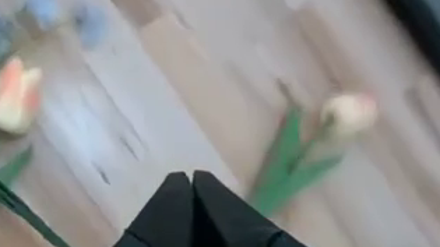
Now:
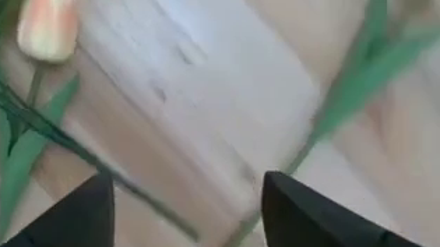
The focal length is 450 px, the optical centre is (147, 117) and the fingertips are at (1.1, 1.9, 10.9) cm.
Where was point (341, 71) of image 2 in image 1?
[258, 178]
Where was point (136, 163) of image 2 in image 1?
[75, 238]
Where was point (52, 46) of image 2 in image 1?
[16, 118]
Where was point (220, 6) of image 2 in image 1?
[162, 108]
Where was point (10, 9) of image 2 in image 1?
out of view
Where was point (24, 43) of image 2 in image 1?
out of view
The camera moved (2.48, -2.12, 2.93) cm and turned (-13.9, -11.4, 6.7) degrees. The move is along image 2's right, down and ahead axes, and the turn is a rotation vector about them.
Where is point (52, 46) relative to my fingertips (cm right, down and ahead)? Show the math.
Same point in image 1: (16, 118)
Lens distortion: small
Without the rotation = (16, 118) rotated by (13.9, 11.4, -6.7) degrees = (102, 19)
Parallax in x = 102 - 52 = 50 px
Pixels from centre = 102 - 147 = -45 px
Depth = (focal length * move right - pixels from centre * move ahead) / parallax = (450 * 2.48 - (-45) * 2.93) / 50 = (1116 - (-131.85)) / 50 = 1247.85 / 50 = 25.0 cm
Right of the camera = (x - centre x) * depth / focal length = (52 - 147) * 25.0 / 450 = -5.3 cm
Down from the camera = (y - centre y) * depth / focal length = (46 - 117) * 25.0 / 450 = -3.9 cm
Offset = (right, down, depth) - fingertips = (-5.3, -3.9, 25.0) - (1.1, 1.9, 10.9) = (-6.4, -5.8, 14.1) cm
Between the fingers? no
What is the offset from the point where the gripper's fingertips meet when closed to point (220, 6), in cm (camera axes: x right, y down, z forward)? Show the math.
Same point in image 1: (162, 108)
Lens distortion: small
Without the rotation = (162, 108) rotated by (13.9, 11.4, -6.7) degrees = (248, -13)
Parallax in x = 248 - 220 = 28 px
Pixels from centre = 248 - 147 = 101 px
Depth = (focal length * move right - pixels from centre * move ahead) / parallax = (450 * 2.48 - 101 * 2.93) / 28 = (1116 - 295.93) / 28 = 820.07 / 28 = 29.3 cm
Right of the camera = (x - centre x) * depth / focal length = (220 - 147) * 29.3 / 450 = 4.8 cm
Down from the camera = (y - centre y) * depth / focal length = (6 - 117) * 29.3 / 450 = -7.2 cm
Offset = (right, down, depth) - fingertips = (4.8, -7.2, 29.3) - (1.1, 1.9, 10.9) = (3.7, -9.1, 18.4) cm
Between the fingers? no
